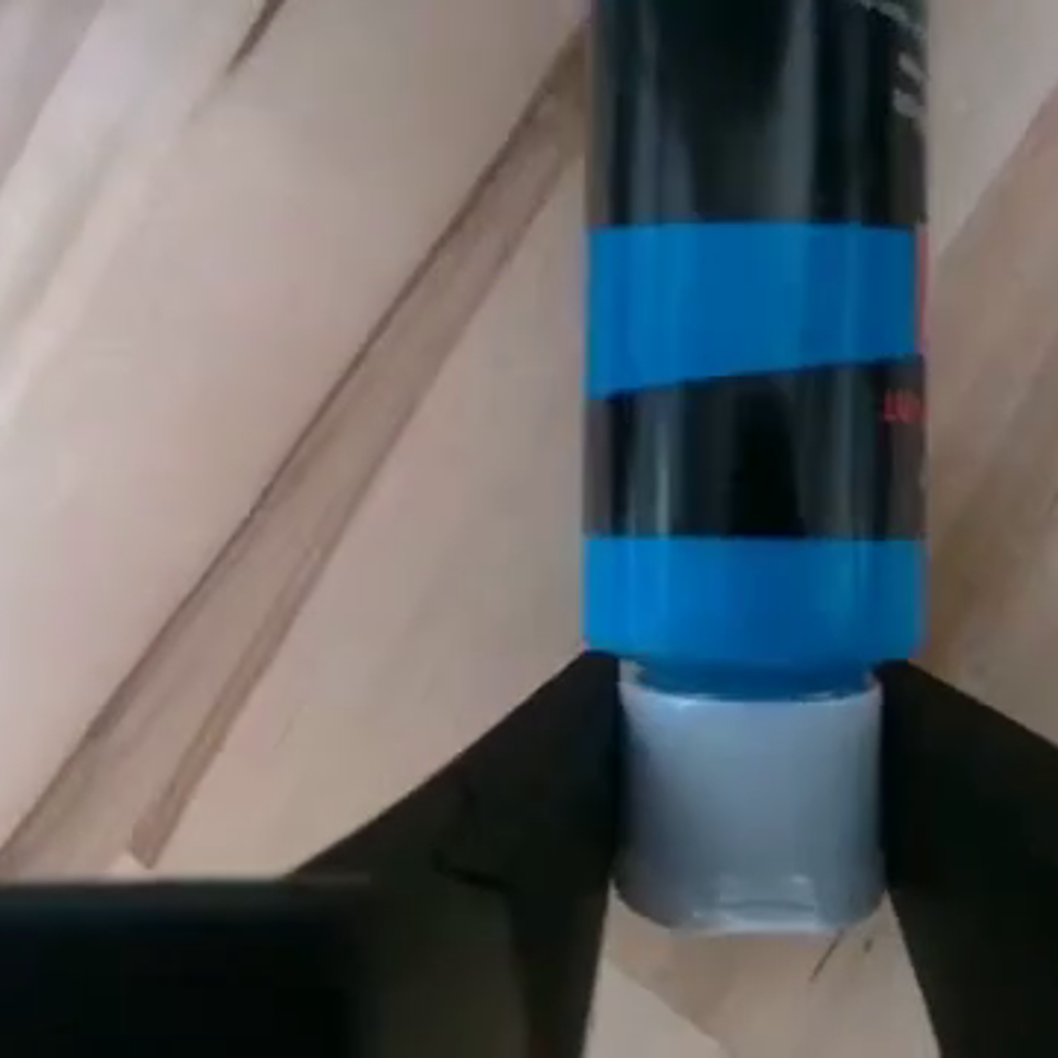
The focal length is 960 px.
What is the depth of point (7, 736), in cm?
12.4
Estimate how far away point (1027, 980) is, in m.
0.067
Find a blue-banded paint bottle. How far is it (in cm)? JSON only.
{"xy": [756, 324], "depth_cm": 8.3}
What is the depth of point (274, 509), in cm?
11.6
